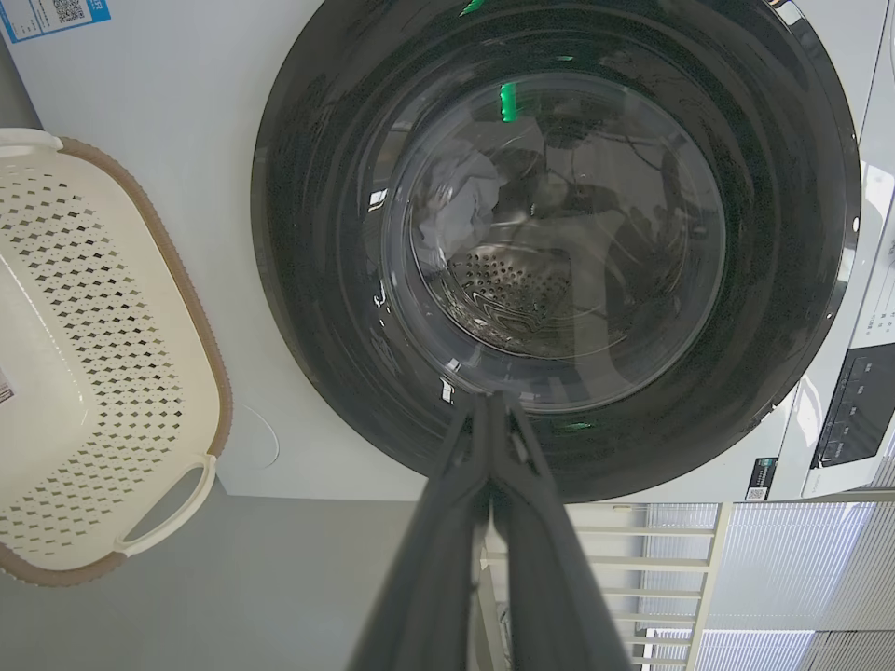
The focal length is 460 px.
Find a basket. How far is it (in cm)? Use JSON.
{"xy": [70, 392], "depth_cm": 40.6}
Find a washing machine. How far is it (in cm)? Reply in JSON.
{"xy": [534, 198], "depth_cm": 39.7}
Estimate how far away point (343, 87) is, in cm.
30.5
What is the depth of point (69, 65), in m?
0.344
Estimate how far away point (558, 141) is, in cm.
37.2
